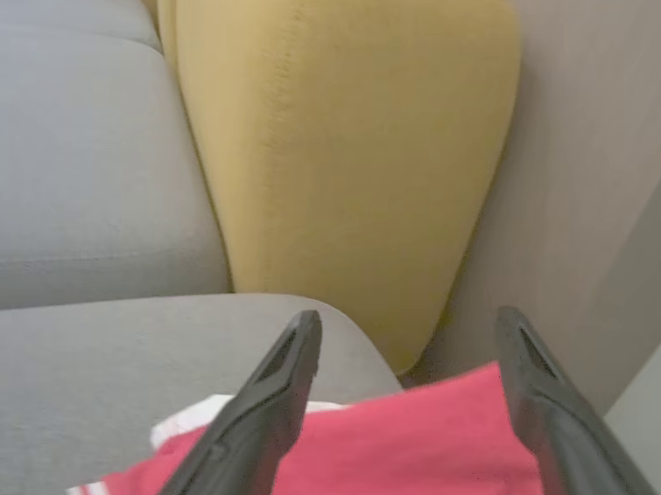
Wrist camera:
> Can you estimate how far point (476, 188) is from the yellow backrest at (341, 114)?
Roughly 0.201 m
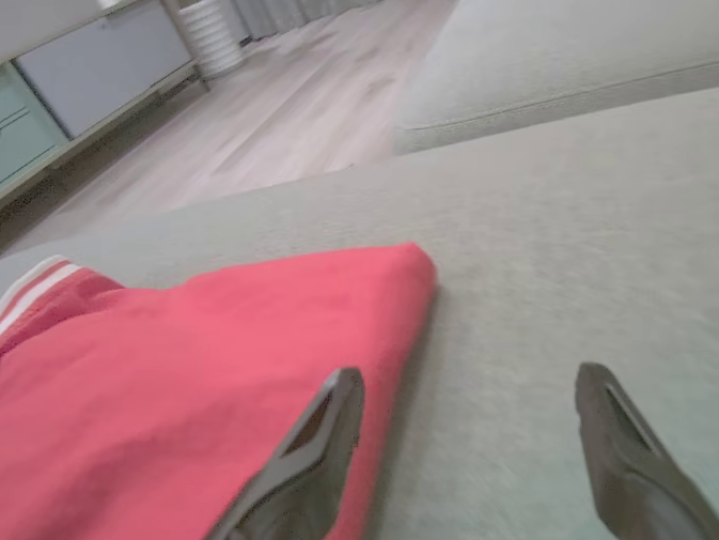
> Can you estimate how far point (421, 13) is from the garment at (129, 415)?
Roughly 2.953 m
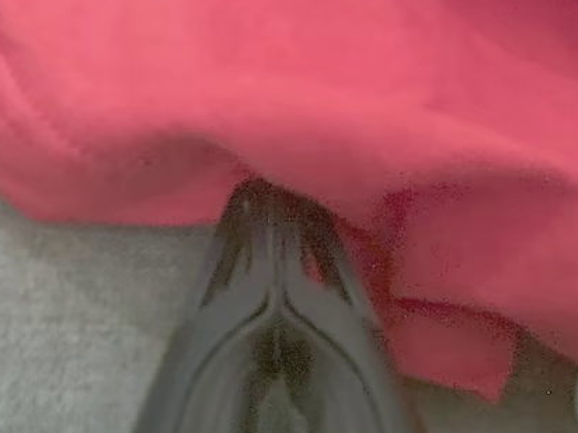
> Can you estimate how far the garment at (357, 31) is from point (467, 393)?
Roughly 0.062 m
